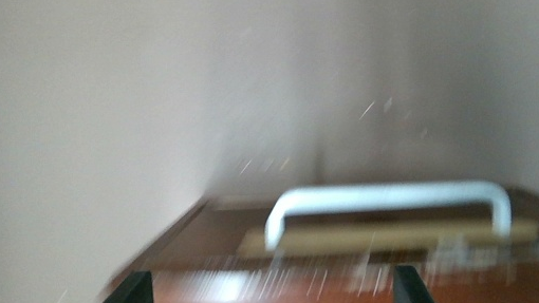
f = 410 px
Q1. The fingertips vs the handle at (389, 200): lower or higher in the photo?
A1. The fingertips are lower in the photo.

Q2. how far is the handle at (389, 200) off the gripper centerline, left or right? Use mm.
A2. That's 74mm right.

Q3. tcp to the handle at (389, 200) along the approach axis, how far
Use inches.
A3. Around 5.3in forward.

